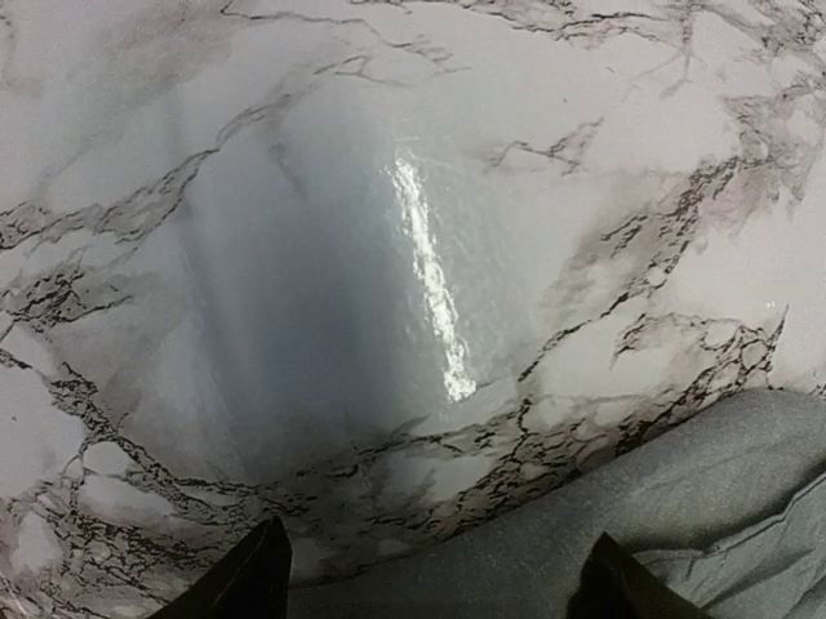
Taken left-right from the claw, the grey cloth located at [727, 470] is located 0.092 meters right.
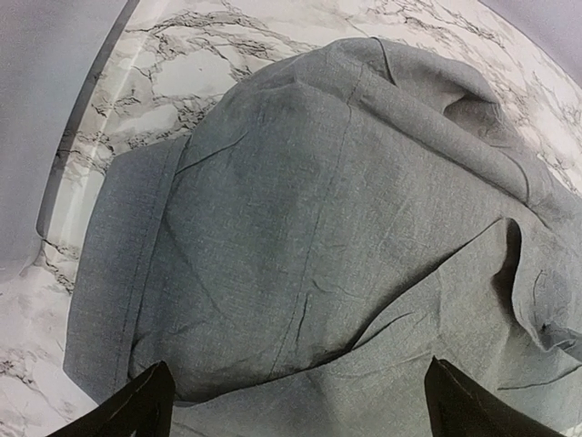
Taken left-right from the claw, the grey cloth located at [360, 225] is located 0.036 meters right.
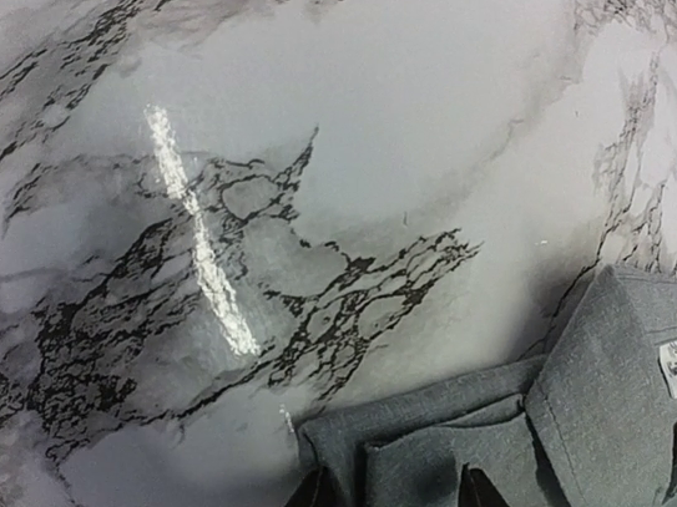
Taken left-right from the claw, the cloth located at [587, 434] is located 0.063 meters right.
